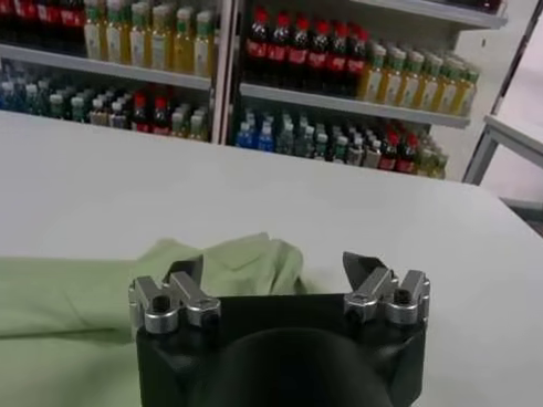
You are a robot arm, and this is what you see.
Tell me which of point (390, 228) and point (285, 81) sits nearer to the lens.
point (390, 228)
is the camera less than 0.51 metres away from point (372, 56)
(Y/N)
N.
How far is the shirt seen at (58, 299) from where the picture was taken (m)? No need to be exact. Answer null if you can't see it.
0.3
